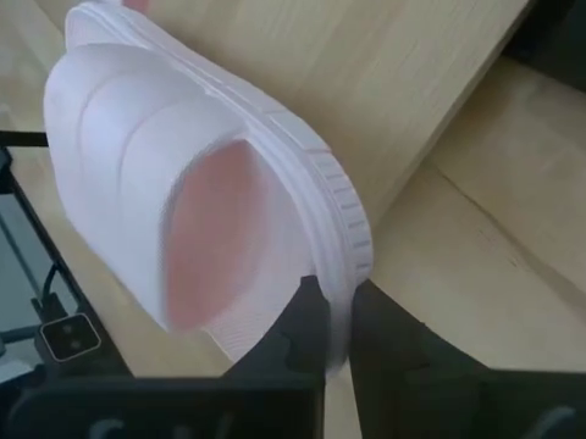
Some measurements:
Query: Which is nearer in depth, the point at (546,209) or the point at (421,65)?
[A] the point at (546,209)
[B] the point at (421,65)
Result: B
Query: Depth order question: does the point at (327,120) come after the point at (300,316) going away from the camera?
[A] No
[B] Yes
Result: B
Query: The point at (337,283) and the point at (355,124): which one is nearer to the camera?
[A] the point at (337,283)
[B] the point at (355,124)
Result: A
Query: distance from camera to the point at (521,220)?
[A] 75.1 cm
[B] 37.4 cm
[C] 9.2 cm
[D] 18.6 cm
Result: D
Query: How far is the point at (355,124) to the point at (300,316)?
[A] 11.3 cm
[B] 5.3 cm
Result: A
